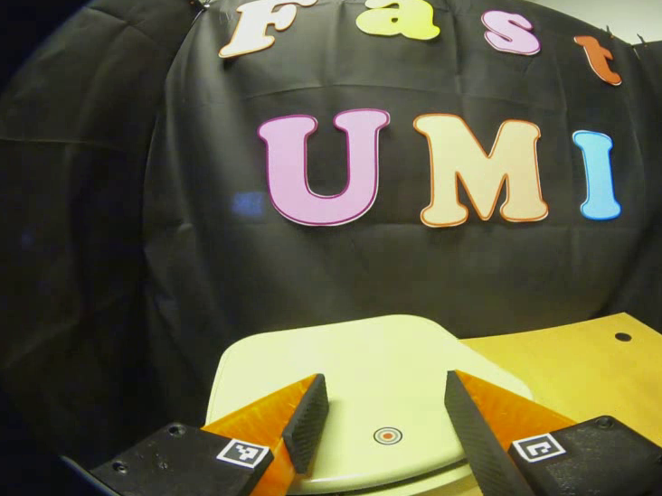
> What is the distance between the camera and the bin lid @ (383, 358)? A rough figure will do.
7 in
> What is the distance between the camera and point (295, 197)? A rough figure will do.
25 in
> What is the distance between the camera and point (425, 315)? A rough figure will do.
26 in
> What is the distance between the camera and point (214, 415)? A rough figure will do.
5 in
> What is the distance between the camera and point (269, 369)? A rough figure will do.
7 in
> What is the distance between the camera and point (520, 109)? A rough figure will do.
21 in
